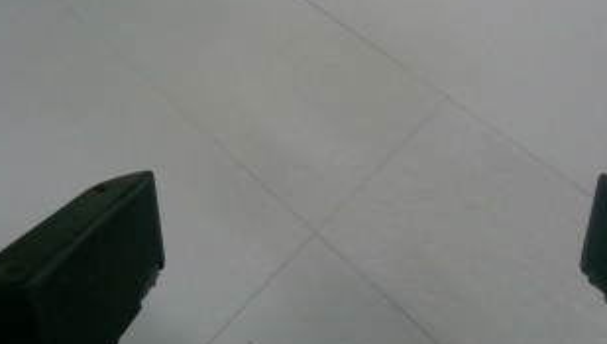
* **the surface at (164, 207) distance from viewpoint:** 19.0 centimeters
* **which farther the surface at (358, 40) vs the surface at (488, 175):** the surface at (358, 40)
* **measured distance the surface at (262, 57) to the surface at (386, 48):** 6.4 centimeters
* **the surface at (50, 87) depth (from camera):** 22.1 centimeters
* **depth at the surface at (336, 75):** 21.3 centimeters
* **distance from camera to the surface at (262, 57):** 22.0 centimeters
